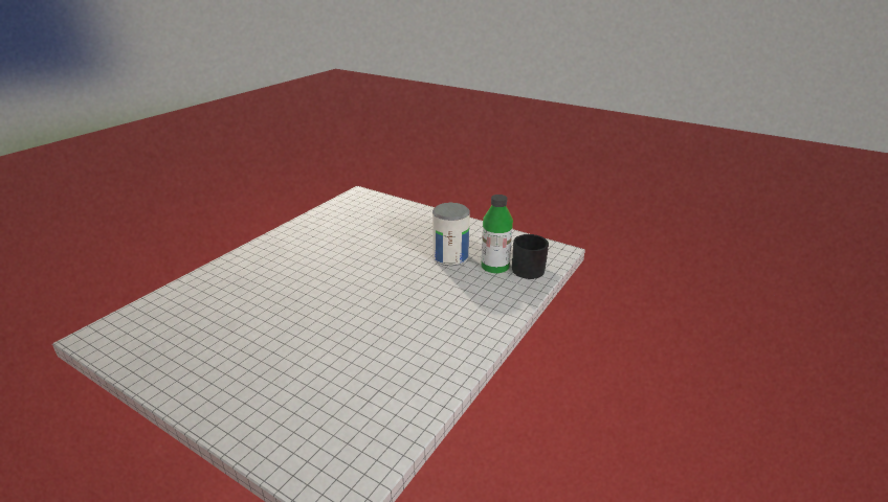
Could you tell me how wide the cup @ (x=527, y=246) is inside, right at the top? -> 6 cm
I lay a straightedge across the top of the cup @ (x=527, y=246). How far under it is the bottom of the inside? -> 6 cm
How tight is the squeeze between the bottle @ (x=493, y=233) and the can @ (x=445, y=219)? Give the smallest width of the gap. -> 3 cm
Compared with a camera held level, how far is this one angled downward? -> 30 degrees
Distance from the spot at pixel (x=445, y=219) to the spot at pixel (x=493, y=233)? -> 10 cm
